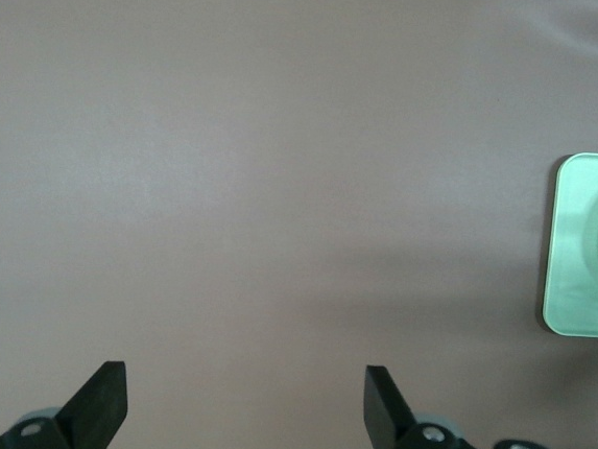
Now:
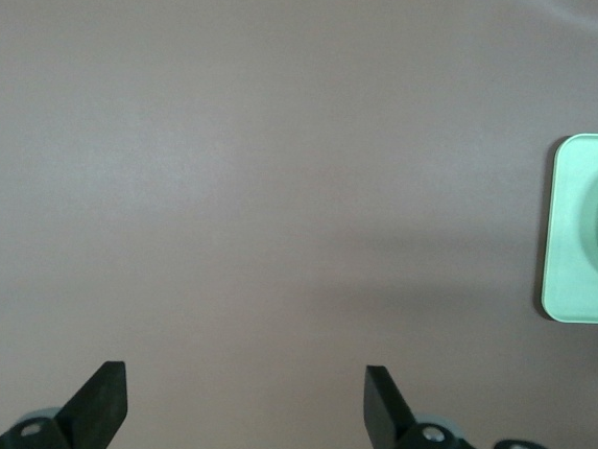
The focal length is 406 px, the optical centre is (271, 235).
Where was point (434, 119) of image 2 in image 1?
[441, 135]
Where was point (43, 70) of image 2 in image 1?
[65, 77]
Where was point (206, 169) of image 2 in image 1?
[219, 177]
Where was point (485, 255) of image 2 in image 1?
[489, 268]
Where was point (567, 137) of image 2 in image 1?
[569, 155]
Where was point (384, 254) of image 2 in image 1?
[390, 264]
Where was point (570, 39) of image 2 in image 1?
[572, 62]
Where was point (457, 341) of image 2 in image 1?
[460, 352]
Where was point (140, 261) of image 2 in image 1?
[152, 265]
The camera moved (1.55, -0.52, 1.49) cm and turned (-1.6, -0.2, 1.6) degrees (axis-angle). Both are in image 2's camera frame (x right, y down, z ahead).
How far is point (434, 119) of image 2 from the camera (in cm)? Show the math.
Match in image 1: (441, 135)
Lens distortion: small
Without the rotation = (441, 135) rotated by (1.6, 0.2, -1.6) degrees = (441, 118)
Disparity in x = 441 − 434 = 7 px, too small to triangulate
Estimated depth ≈ 56.1 cm
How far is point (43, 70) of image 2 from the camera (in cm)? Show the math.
Match in image 1: (65, 77)
Lens distortion: small
Without the rotation = (65, 77) rotated by (1.6, 0.2, -1.6) degrees = (60, 70)
Disparity in x = 60 − 43 = 17 px
Pixels from centre = 60 − 271 = -211 px
Depth = (focal length × move right − pixels from centre × move ahead) / disparity = (406 × 1.55 − (-211) × 1.49) / 17 = (629.3 − (-314.39)) / 17 = 943.69 / 17 = 55.5 cm
